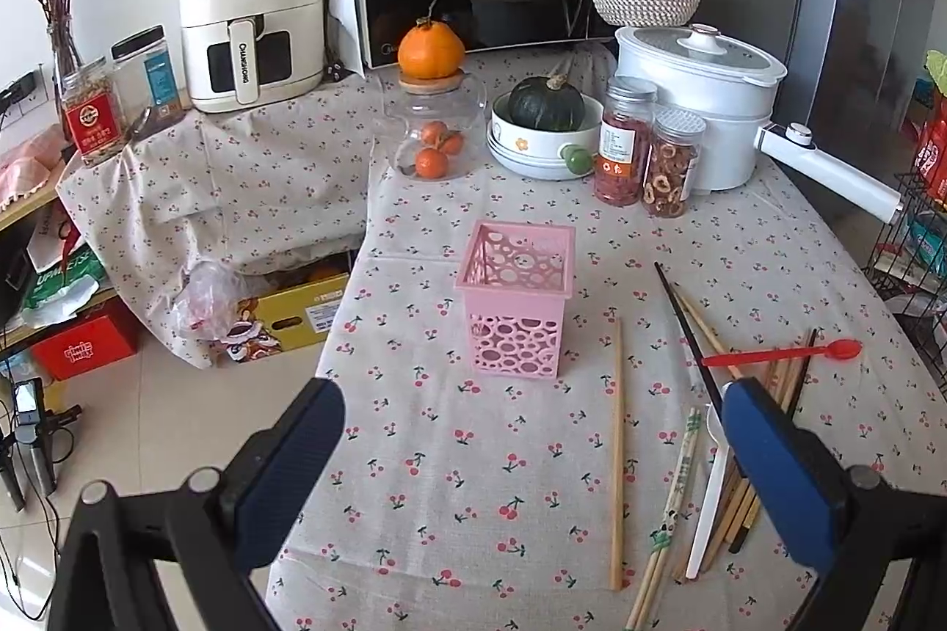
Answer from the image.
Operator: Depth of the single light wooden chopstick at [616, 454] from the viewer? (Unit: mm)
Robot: 292 mm
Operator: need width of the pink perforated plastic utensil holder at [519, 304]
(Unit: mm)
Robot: 68 mm
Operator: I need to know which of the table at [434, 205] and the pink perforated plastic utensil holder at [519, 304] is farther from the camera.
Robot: The table
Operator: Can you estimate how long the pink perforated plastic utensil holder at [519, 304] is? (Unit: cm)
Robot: 11.8 cm
